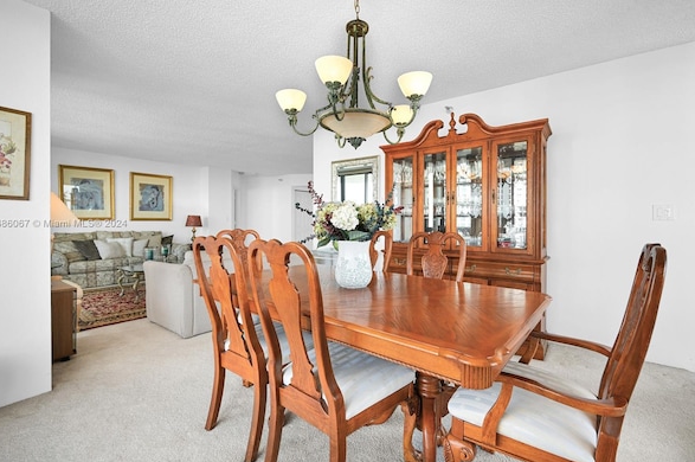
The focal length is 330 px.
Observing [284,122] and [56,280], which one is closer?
[56,280]

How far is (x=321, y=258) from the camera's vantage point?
4718mm

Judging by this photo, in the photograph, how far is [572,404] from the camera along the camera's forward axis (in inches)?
35.4

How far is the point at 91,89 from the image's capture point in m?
3.37

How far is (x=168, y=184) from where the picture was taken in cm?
742

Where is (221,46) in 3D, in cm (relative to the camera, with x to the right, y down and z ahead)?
(-95, -139, 250)

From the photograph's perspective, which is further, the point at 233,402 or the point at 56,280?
the point at 56,280

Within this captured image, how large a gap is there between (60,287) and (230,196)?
18.9 feet

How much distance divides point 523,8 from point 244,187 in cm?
859

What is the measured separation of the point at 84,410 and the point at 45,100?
1.92 m

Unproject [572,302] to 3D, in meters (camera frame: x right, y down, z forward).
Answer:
(1.98, 0.63, 2.91)

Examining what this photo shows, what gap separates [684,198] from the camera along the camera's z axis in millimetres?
2424

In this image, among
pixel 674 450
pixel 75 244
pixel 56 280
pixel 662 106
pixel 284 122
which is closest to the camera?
pixel 674 450

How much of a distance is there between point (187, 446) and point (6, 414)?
1.16 metres

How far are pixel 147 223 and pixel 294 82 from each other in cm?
552

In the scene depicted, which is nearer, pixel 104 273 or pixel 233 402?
pixel 233 402

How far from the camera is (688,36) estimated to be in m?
2.27

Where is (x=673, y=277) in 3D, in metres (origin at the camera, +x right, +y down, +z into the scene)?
(2.48, 0.35, 2.49)

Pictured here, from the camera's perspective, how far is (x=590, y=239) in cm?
281

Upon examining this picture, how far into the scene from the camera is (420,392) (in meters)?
1.38

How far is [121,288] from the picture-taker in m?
5.44

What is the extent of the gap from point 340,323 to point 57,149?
7.12 metres

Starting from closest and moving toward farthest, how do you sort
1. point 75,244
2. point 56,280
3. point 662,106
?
point 662,106
point 56,280
point 75,244
